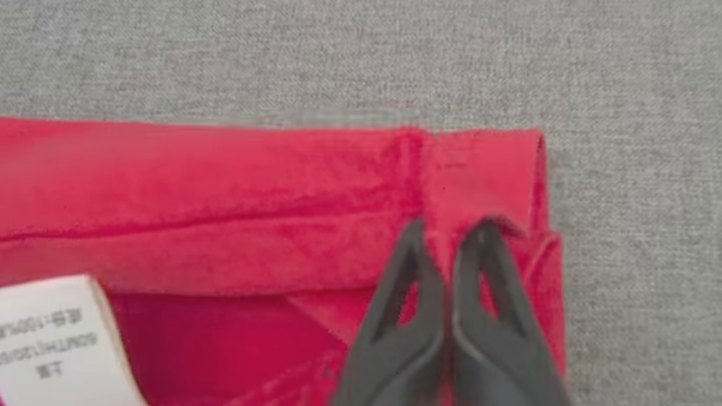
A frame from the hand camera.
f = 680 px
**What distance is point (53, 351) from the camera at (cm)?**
12.2

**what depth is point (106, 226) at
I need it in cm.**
12.7

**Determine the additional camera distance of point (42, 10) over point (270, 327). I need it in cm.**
6.0

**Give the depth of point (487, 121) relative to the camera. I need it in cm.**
15.6

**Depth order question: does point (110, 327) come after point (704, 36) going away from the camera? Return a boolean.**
false

